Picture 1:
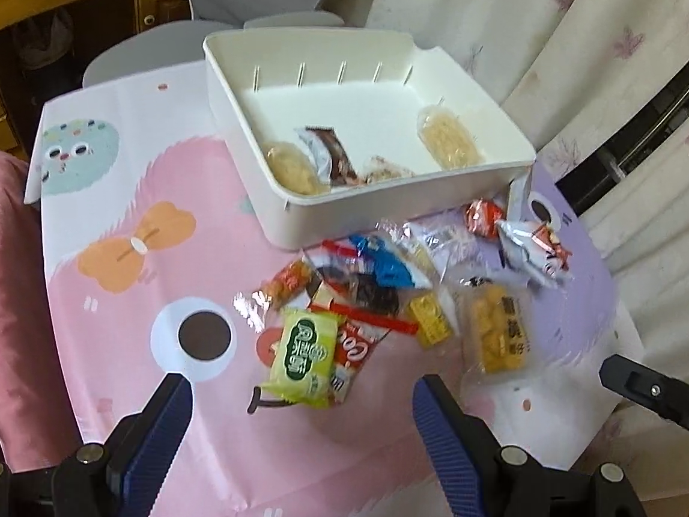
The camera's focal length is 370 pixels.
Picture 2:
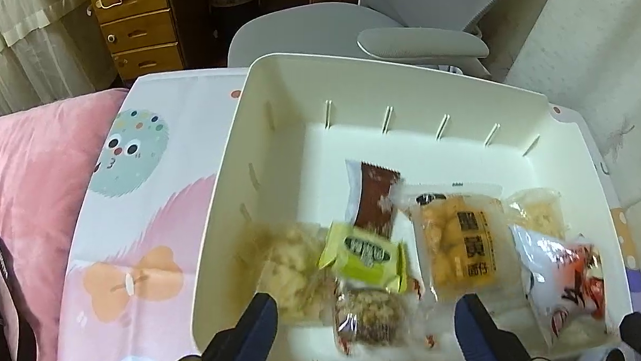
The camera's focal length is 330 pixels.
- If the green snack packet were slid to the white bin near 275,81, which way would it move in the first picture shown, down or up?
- up
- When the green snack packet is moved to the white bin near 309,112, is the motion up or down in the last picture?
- up
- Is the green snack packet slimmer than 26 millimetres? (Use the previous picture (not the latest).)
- nope
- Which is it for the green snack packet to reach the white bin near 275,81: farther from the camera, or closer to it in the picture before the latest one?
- farther
